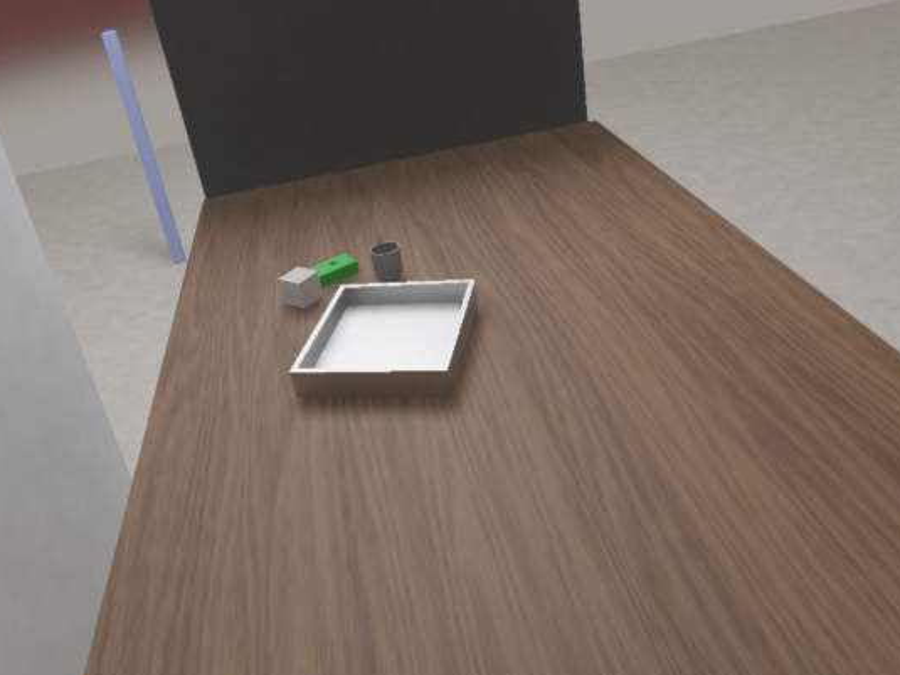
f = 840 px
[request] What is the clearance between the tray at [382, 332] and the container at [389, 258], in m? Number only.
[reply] 0.07
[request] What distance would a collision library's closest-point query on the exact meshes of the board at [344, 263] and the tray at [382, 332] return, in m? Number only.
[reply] 0.07
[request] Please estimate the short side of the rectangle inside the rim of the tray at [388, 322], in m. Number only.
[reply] 0.15
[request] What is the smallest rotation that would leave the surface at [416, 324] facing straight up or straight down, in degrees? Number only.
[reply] 0
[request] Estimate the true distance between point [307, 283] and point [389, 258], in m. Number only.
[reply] 0.11
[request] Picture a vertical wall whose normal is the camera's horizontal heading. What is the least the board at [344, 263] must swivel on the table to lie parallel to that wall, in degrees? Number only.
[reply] 36
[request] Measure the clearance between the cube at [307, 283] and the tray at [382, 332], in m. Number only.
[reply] 0.05
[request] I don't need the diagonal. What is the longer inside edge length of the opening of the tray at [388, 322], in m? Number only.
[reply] 0.17
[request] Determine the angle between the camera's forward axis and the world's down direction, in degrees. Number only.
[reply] 59
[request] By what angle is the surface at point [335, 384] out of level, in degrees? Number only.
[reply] 90
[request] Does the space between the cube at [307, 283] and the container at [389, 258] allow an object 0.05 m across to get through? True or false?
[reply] true
